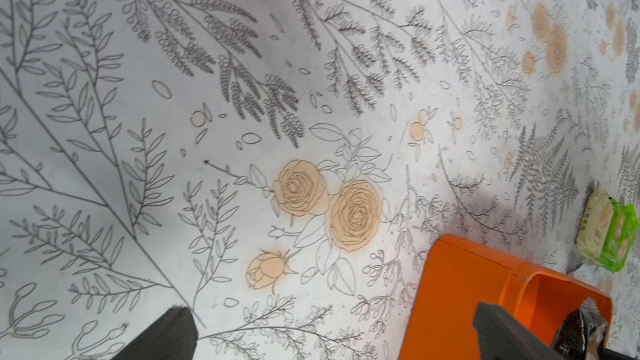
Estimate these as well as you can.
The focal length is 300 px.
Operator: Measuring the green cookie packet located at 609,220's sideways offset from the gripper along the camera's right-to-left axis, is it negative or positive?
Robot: negative
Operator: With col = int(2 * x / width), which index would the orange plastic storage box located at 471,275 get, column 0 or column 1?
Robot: column 1
